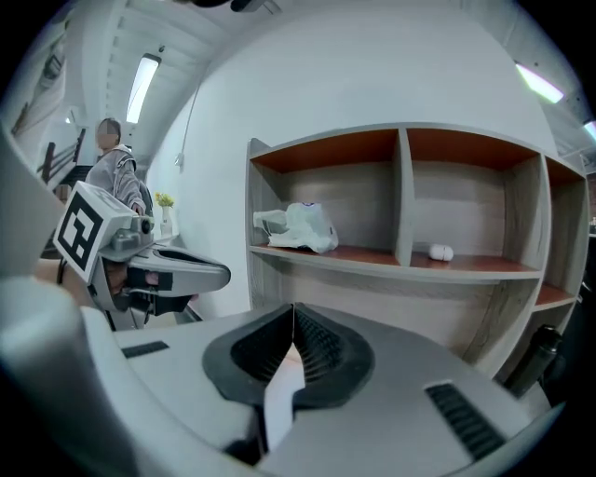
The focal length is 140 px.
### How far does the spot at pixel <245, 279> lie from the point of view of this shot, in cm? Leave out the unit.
56.4

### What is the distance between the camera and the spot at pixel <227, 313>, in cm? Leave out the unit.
68.4

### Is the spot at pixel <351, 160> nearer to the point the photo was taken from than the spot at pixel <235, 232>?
yes

